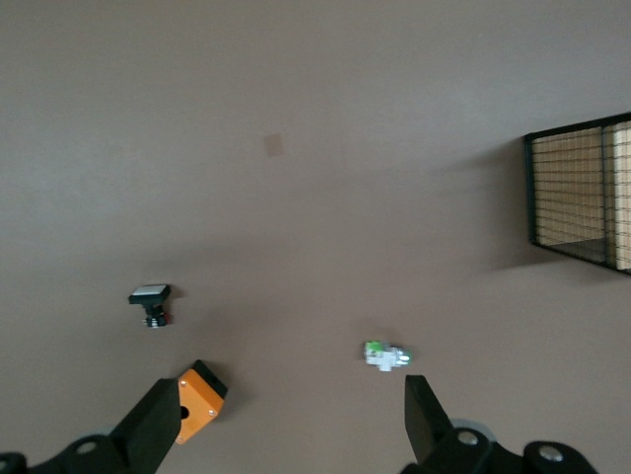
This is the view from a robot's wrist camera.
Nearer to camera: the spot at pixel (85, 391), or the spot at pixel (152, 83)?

spot at pixel (152, 83)

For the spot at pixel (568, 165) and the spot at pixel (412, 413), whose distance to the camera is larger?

spot at pixel (568, 165)

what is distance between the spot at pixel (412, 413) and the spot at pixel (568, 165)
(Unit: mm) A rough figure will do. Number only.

528

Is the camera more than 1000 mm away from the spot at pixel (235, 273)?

no

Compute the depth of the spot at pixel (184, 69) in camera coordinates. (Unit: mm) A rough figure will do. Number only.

520

